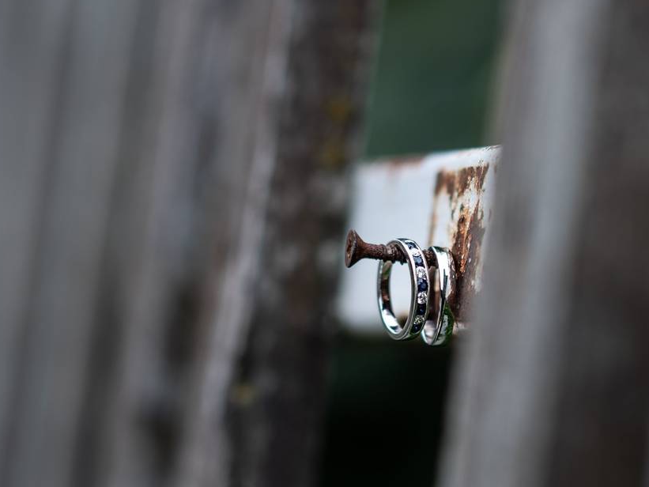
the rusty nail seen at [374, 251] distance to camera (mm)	293
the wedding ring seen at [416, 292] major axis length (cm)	2.0
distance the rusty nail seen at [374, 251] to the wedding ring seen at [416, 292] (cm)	1.6
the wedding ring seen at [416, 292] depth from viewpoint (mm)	281
